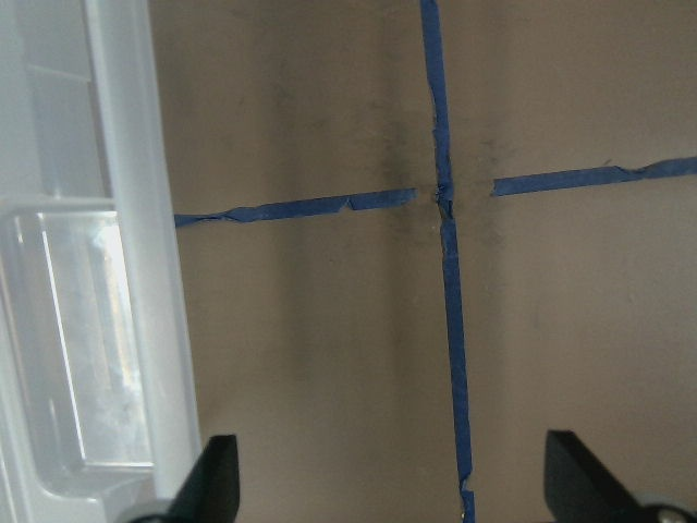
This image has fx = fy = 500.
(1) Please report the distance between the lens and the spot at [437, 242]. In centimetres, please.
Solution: Estimated at 31cm.
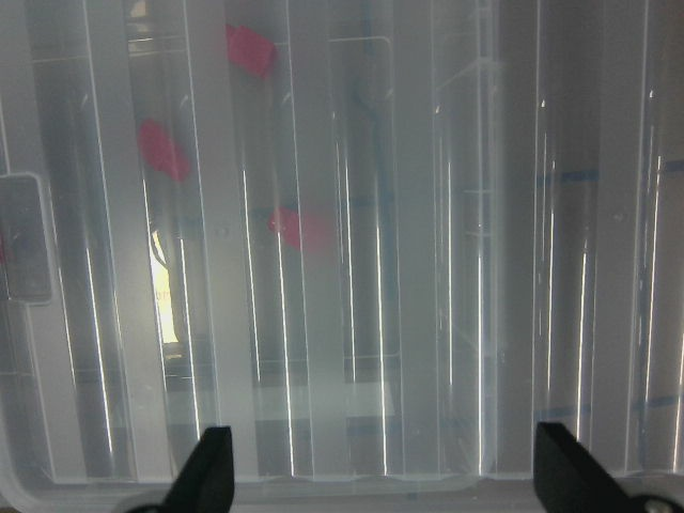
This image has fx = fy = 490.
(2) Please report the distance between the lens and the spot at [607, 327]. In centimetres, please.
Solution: Estimated at 32cm.
